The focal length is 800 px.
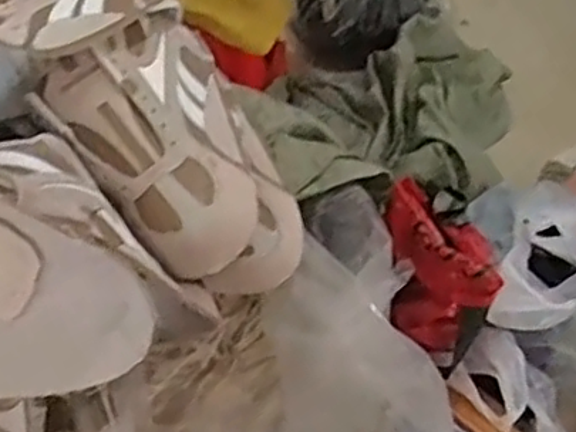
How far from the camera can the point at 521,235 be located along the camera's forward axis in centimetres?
81.5

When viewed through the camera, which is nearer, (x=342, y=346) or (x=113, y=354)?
(x=113, y=354)

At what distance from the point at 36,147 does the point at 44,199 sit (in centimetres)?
5.5

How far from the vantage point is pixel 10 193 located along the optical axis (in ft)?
1.80

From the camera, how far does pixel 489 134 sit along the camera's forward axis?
1.21 metres

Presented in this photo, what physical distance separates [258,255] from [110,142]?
15.2 cm

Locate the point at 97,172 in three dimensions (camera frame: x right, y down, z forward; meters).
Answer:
(-0.152, -0.034, 0.647)

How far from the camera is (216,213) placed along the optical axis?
2.089 feet

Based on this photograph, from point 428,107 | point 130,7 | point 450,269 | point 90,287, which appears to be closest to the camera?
point 90,287

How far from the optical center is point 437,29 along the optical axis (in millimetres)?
1246

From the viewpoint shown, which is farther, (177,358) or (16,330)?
(177,358)

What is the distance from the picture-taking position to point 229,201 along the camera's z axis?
646mm

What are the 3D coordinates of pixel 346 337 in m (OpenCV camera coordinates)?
(0.049, 0.103, 0.673)

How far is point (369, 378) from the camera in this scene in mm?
664

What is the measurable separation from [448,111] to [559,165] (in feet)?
0.56

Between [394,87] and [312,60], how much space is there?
10.95 inches

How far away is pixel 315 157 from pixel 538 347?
12.06 inches

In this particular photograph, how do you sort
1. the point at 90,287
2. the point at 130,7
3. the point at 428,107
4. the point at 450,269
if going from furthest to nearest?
the point at 428,107 → the point at 450,269 → the point at 130,7 → the point at 90,287

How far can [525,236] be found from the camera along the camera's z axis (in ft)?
2.65

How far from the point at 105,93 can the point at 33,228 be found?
0.18 metres

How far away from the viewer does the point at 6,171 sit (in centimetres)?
55.3

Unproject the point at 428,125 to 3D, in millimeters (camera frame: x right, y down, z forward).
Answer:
(189, -120, 1085)
